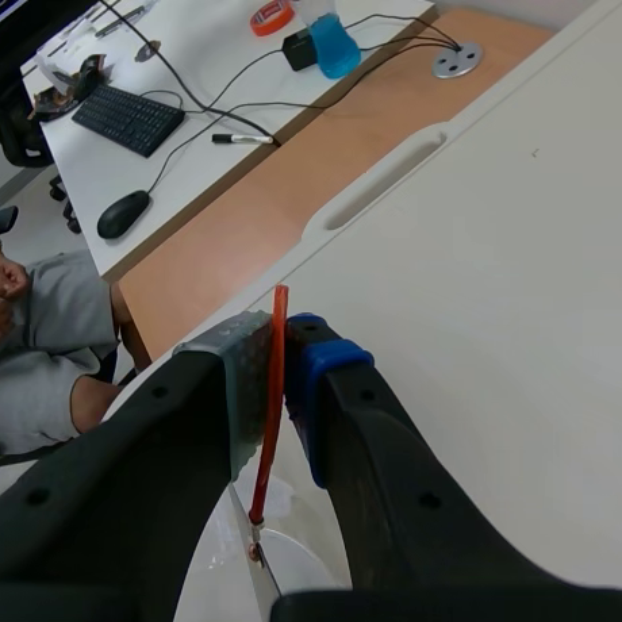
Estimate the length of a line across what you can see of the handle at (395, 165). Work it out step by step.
Physical span ≈ 12.6 cm
Edges: (305, 239), (447, 123)
Span in pixels = √((447 − 305)² + (239 − 123)²) = 183 px
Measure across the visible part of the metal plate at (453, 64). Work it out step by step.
Physical span ≈ 6.9 cm
Edges: (433, 66), (482, 54)
Span in pixels = √((482 − 433)² + (66 − 54)²) = 50 px
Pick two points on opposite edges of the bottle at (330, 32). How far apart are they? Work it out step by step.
Physical span ≈ 5.2 cm
Edges: (312, 40), (343, 27)
Span in pixels = √((343 − 312)² + (40 − 27)²) = 34 px
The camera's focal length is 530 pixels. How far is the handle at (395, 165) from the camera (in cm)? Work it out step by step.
Distance from the camera = focal length × physical span / span in pixels = 530 × 12.6 / 183 = 36.5 cm
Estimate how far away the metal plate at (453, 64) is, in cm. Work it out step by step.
Distance from the camera = focal length × physical span / span in pixels = 530 × 6.9 / 50 = 73.1 cm
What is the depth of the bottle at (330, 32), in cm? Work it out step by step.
Distance from the camera = focal length × physical span / span in pixels = 530 × 5.2 / 34 = 81.1 cm
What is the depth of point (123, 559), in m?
0.071
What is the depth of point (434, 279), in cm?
30.3
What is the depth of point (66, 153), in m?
1.129
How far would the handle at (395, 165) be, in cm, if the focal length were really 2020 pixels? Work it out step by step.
Distance from the camera = focal length × physical span / span in pixels = 2020 × 12.6 / 183 = 139.1 cm
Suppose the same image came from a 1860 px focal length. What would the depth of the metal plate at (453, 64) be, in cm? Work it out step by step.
Distance from the camera = focal length × physical span / span in pixels = 1860 × 6.9 / 50 = 256.7 cm
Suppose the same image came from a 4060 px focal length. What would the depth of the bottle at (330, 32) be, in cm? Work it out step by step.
Distance from the camera = focal length × physical span / span in pixels = 4060 × 5.2 / 34 = 620.9 cm
